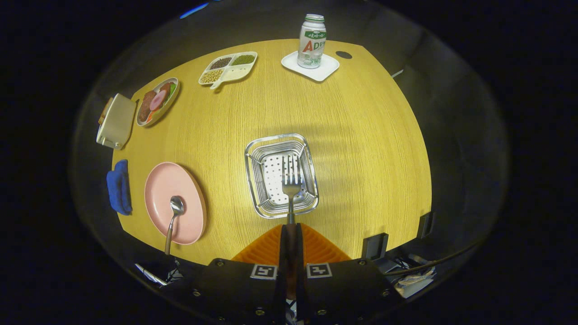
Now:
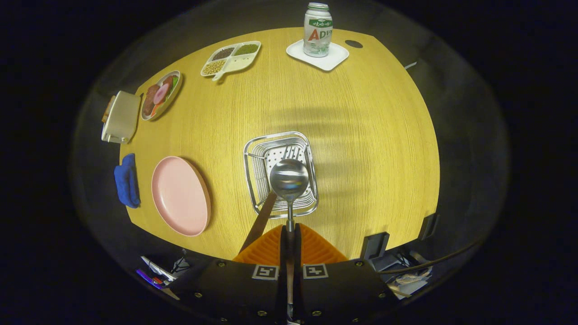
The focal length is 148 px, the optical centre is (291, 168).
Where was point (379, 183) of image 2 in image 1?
[373, 185]
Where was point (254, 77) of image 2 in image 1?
[251, 87]
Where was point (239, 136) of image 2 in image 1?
[236, 143]
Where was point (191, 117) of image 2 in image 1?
[187, 124]
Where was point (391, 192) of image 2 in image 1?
[385, 193]
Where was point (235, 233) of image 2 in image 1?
[232, 241]
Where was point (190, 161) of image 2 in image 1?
[186, 167]
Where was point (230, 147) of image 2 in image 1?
[227, 154]
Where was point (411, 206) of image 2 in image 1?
[406, 205]
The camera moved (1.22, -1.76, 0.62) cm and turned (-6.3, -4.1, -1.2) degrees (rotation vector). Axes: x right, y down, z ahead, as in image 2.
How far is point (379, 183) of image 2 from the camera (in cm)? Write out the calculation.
In image 1: (373, 185)
Lens distortion: too large to triangulate
Estimated depth ≈ 23.6 cm
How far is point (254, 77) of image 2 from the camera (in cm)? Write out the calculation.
In image 1: (251, 87)
Lens distortion: too large to triangulate
Estimated depth ≈ 26.2 cm
